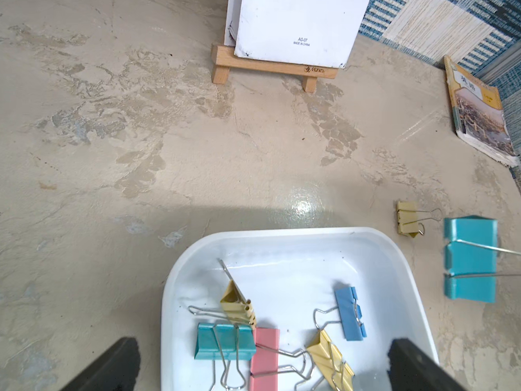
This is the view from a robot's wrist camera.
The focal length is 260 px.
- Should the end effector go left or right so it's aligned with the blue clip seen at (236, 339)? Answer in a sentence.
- The lateral correction needed for the blue clip seen at (236, 339) is to the left.
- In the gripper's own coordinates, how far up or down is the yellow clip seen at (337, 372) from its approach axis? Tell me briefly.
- The gripper should go 16.4 cm down.
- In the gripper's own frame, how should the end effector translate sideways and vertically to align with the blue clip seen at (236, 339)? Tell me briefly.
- Shift 2.6 cm left and 11.6 cm down.
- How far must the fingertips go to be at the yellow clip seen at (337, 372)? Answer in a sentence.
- From the fingertips, the distance to the yellow clip seen at (337, 372) comes to 20.1 cm.
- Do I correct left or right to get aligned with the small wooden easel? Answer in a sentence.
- Horizontally, the small wooden easel is offset from the gripper to the left.
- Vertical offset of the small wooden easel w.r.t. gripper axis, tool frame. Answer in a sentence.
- In the gripper frame, the vertical correction needed to align with the small wooden easel is 8.8 cm up.
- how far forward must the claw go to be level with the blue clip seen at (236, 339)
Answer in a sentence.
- Measured along the approach axis, the fingertips are short of the blue clip seen at (236, 339) by 9.1 cm.
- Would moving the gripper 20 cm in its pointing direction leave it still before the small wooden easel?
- yes
